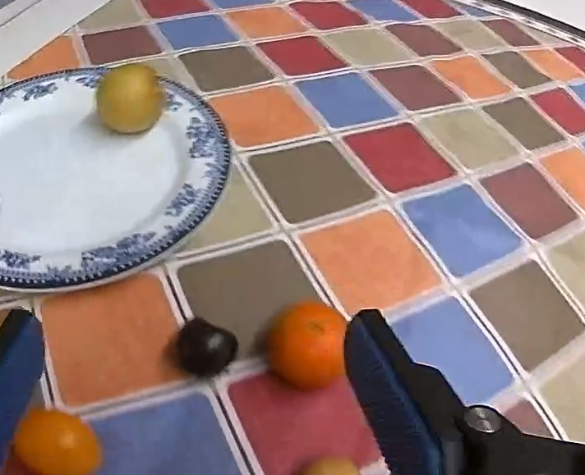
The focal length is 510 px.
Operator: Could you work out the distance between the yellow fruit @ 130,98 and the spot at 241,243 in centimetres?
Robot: 12 centimeters
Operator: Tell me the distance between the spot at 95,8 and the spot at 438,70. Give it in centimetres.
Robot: 36 centimeters
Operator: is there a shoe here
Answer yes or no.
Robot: no
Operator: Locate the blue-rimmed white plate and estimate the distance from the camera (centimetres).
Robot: 56,197, 29 centimeters
